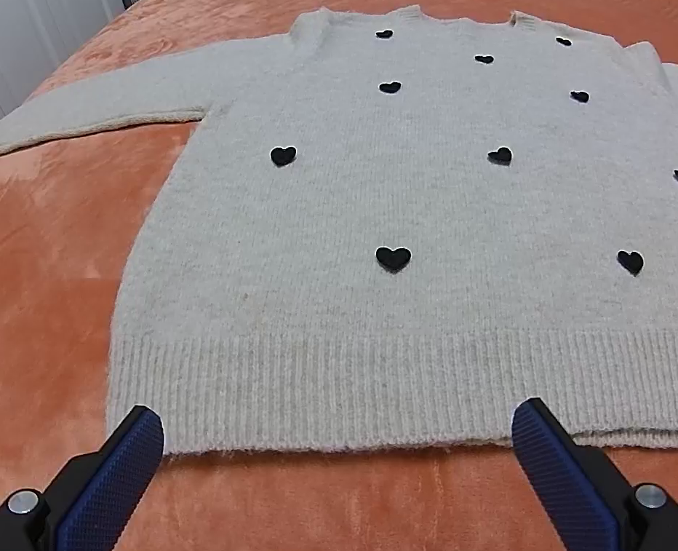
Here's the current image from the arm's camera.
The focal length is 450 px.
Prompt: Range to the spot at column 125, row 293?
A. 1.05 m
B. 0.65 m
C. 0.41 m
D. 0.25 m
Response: D

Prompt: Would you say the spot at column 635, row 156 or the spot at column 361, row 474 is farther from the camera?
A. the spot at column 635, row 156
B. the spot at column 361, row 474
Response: A

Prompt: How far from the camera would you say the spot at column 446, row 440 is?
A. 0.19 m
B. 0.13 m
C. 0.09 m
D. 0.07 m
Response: A

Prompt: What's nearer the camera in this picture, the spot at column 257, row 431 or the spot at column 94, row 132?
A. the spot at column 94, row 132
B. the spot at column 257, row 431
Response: B

